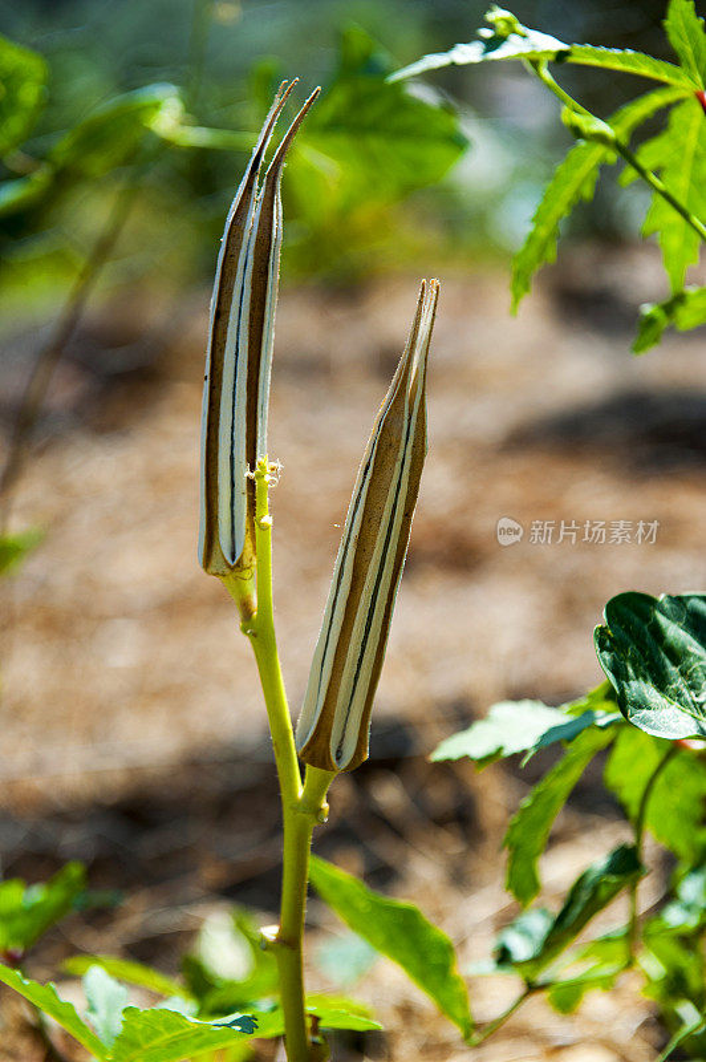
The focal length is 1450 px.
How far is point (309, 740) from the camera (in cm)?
42.2
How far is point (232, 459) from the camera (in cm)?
43.0
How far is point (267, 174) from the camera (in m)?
0.426
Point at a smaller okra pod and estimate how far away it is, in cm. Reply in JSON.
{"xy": [369, 563], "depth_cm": 41.8}
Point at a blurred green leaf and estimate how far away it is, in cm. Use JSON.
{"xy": [577, 186], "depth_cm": 50.7}
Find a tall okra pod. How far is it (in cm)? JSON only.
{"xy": [243, 361], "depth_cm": 42.9}
